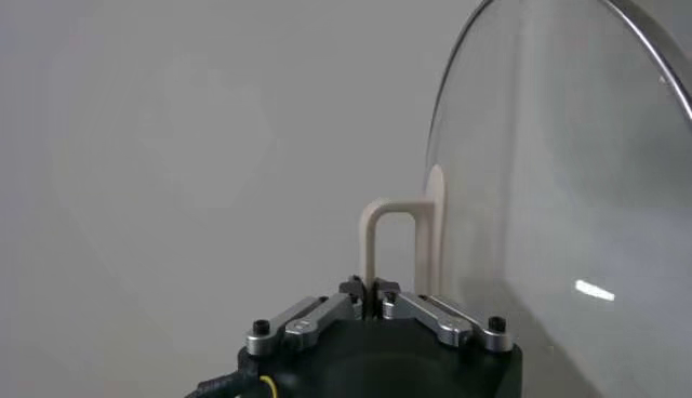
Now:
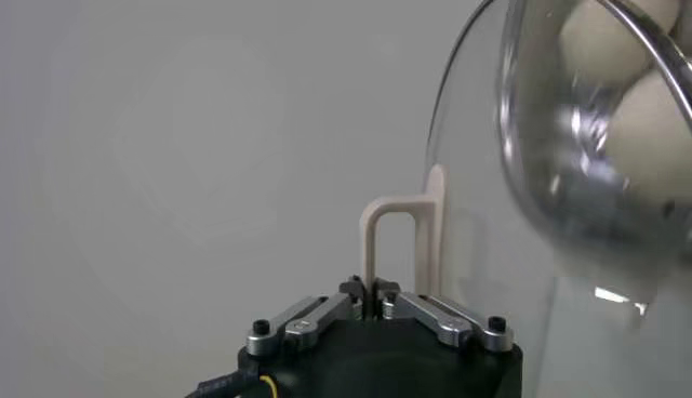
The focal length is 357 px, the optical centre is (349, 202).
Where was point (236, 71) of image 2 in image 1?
out of view
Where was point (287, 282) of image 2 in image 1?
[232, 164]
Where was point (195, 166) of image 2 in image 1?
[131, 54]
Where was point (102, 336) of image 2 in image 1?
[71, 233]
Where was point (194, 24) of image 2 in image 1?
out of view
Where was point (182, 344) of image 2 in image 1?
[144, 235]
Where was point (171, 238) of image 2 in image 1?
[120, 130]
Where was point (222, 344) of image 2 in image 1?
[180, 233]
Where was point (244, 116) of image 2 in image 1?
out of view
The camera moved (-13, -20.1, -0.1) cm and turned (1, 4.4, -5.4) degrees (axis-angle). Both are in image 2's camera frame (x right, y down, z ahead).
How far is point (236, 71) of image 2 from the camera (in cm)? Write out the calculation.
Same point in image 1: out of view, so can't triangulate
Depth ≈ 51.1 cm
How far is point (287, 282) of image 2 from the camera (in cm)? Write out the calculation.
Same point in image 1: (232, 164)
Lens distortion: small
With the camera's turn undone = (232, 164) rotated by (-1, -4.4, 5.4) degrees = (205, 157)
Parallax in y = 157 - 282 = -125 px
Pixels from centre = 157 - 202 = -45 px
Depth = (focal length · move down - pixels from centre · move ahead) / parallax = (357 · (-20.1) - (-45) · (-0.1)) / (-125) = (-7175.7 - 4.5) / (-125) = -7180.2 / (-125) = 57.4 cm
